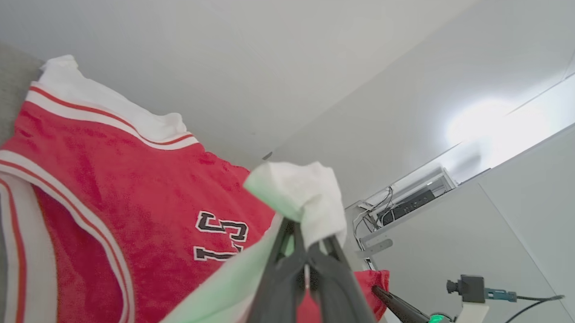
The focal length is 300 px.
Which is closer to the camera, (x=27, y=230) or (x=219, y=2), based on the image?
(x=27, y=230)

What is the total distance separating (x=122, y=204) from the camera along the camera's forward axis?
0.239 metres

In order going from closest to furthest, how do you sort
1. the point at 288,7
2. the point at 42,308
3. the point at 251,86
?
the point at 42,308, the point at 288,7, the point at 251,86

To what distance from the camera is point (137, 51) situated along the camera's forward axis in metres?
0.437

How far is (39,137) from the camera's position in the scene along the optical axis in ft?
0.719

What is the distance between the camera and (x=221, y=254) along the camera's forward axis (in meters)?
0.287

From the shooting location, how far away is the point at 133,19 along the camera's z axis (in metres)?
0.400

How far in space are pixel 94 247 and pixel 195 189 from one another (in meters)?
0.122

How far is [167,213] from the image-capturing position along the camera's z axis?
0.879 ft

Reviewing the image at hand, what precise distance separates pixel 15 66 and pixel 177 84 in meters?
0.277

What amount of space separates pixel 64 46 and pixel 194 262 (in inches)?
13.37

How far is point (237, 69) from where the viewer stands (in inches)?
20.72

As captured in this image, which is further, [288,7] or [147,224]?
[288,7]

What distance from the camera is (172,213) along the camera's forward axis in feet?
0.893

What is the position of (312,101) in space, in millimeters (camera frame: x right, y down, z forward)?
(55, -134, 666)

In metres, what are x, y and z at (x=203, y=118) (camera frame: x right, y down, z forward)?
(-0.162, -0.084, 0.592)

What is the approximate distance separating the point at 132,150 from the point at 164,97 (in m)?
0.266

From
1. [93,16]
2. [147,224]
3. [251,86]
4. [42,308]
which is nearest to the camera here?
[42,308]

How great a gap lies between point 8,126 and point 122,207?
9.0 centimetres

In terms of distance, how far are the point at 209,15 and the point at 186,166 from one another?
23.6 cm

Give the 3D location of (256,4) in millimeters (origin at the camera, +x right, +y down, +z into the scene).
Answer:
(-45, -231, 445)

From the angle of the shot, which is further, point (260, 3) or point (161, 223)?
point (260, 3)

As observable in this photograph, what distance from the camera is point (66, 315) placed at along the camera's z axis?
0.549 ft
